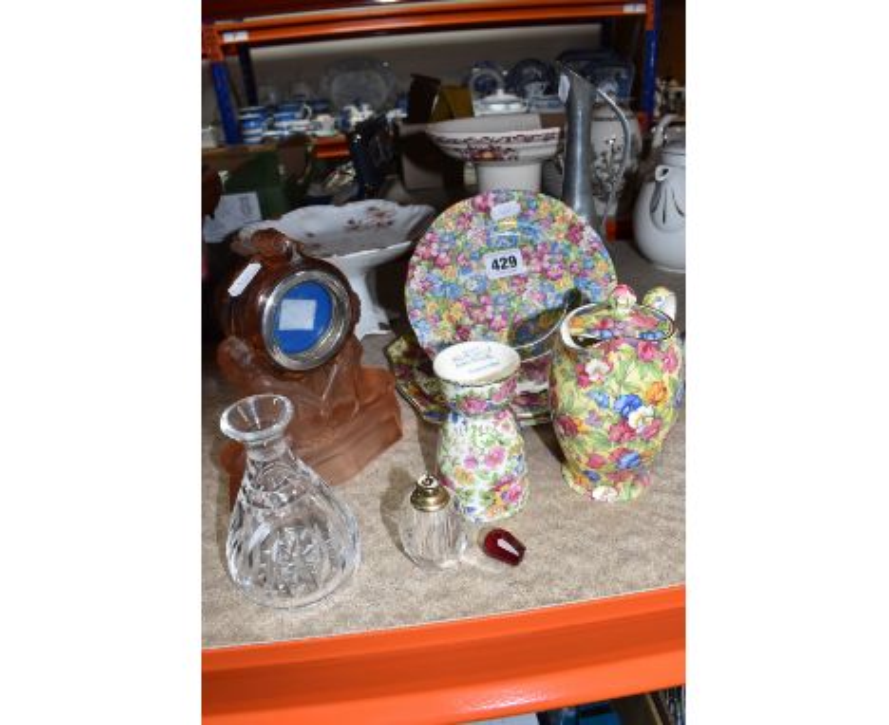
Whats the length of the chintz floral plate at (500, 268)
It's about 22.0 cm long.
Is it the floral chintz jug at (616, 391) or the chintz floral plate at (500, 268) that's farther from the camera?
The chintz floral plate, by depth.
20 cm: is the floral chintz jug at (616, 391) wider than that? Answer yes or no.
no
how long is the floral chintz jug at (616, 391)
It measures roughly 18.2 cm.
